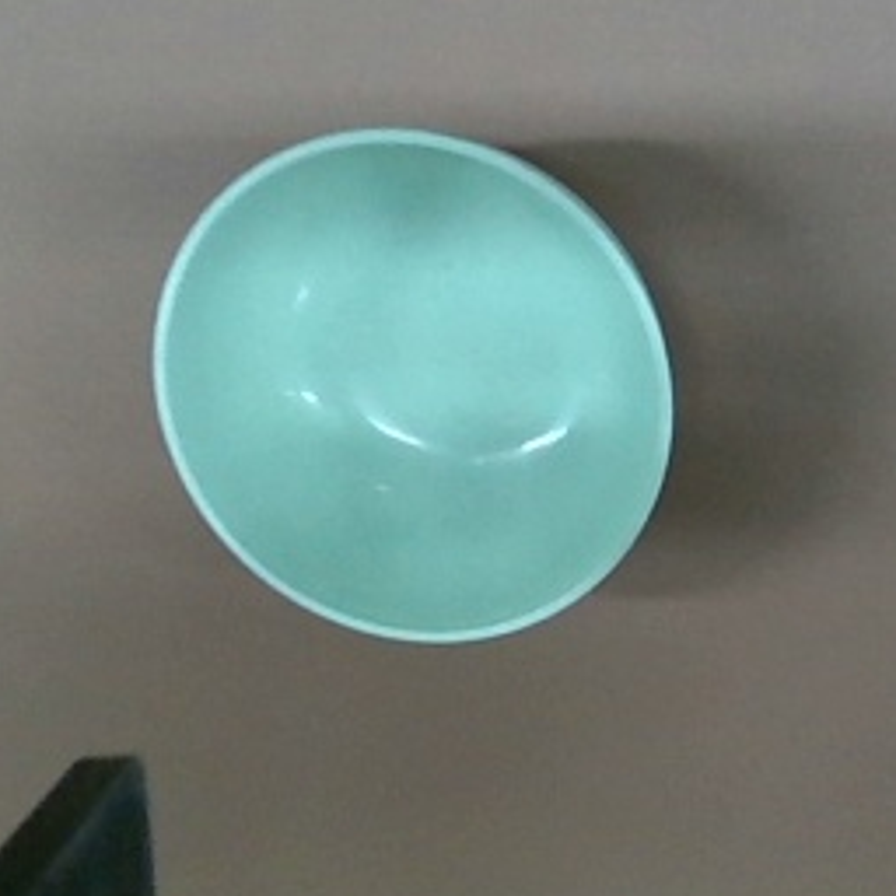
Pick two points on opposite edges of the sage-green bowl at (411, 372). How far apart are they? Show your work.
True size: about 13.5 cm
Edge pixels: (413, 131), (413, 638)
Size in pixels = 638 - 131 = 507 px
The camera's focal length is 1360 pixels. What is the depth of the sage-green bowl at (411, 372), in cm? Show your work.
Depth = focal length * true size / size in pixels = 1360 * 13.5 / 507 = 36.2 cm
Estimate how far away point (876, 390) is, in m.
0.374
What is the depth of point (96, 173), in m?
0.398
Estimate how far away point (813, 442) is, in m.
0.382
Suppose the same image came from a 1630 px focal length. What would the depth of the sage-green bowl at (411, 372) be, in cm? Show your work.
Depth = focal length * true size / size in pixels = 1630 * 13.5 / 507 = 43.4 cm
